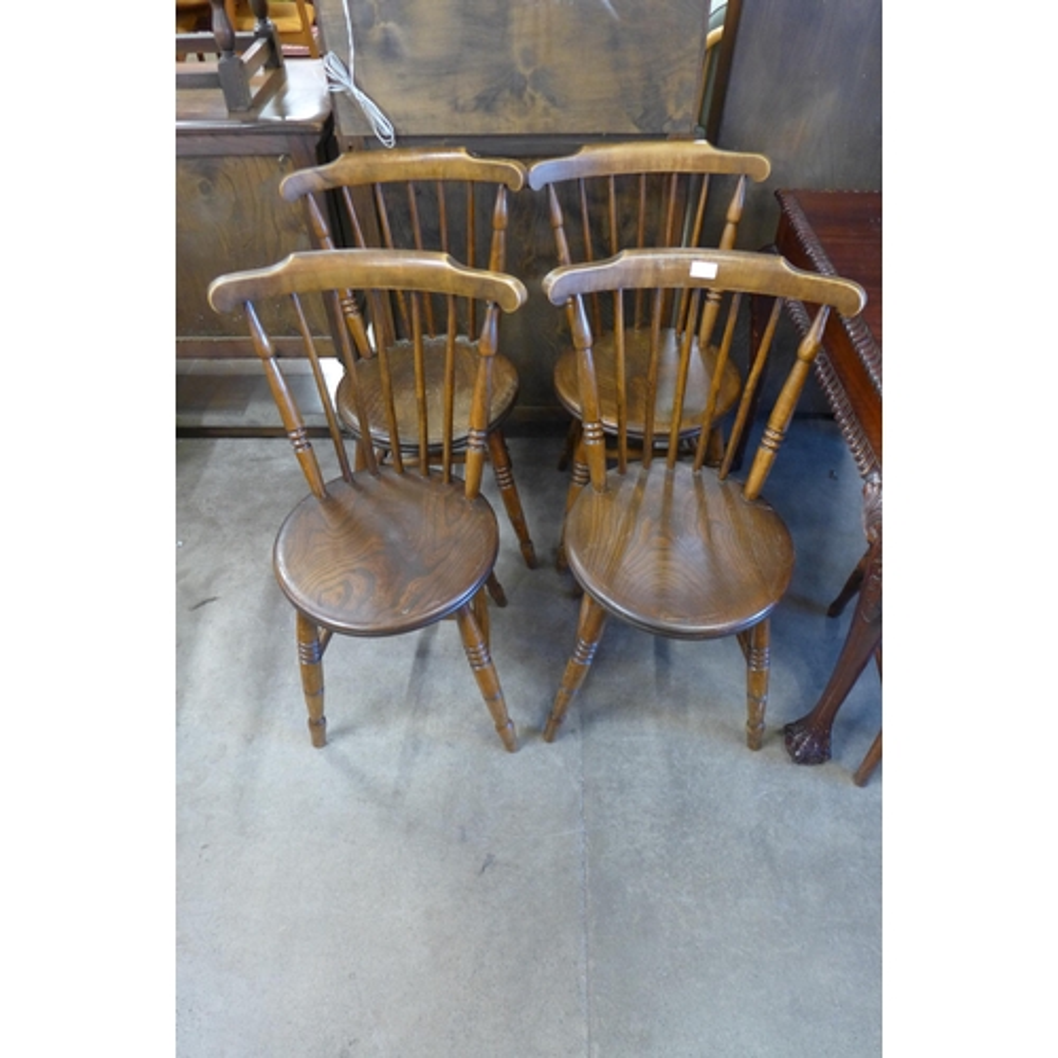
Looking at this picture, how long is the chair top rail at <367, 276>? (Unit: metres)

0.41

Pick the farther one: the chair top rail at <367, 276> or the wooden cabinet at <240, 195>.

wooden cabinet

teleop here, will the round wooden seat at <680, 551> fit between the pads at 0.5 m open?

yes

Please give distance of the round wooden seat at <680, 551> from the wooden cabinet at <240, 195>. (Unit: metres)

1.11

